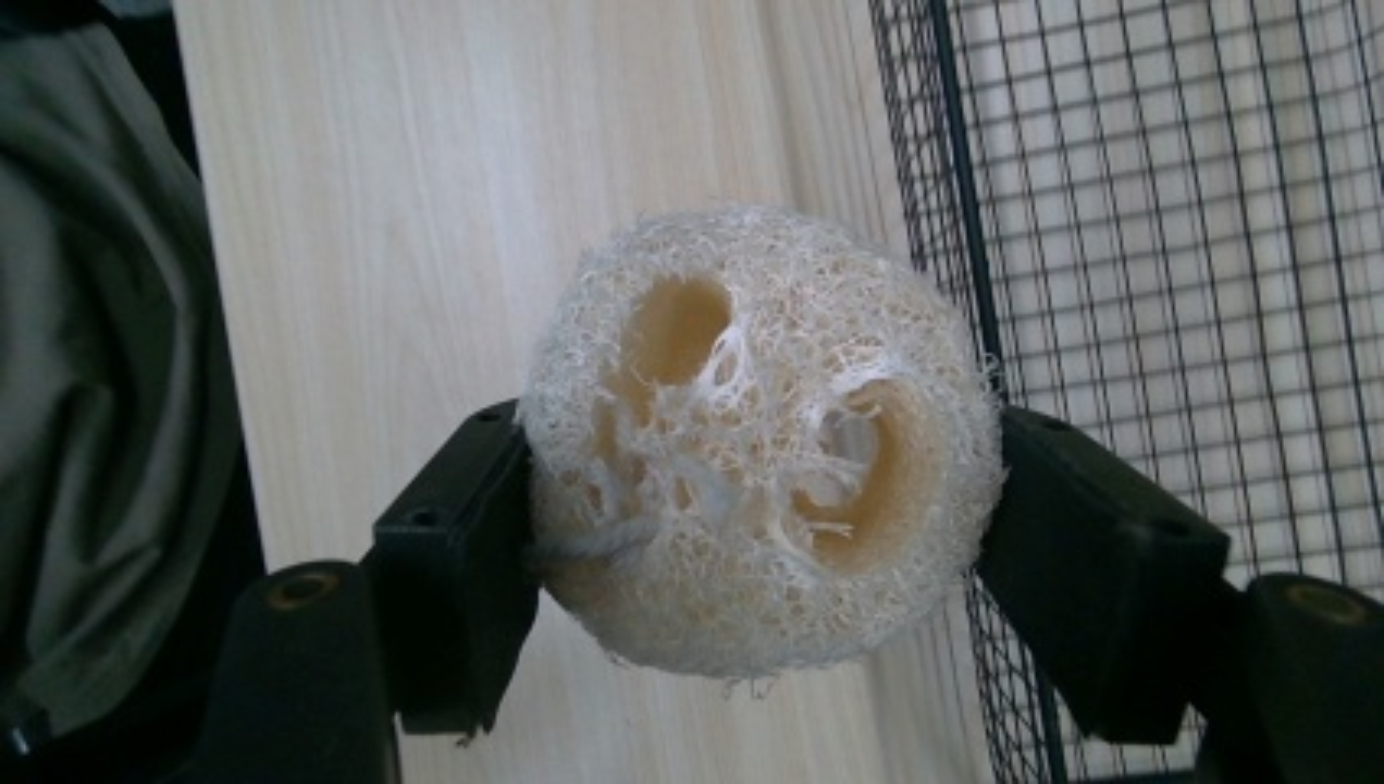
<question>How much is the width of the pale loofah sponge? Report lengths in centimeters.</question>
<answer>5.0 centimeters.</answer>
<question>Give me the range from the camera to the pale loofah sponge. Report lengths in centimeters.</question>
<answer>7.3 centimeters.</answer>
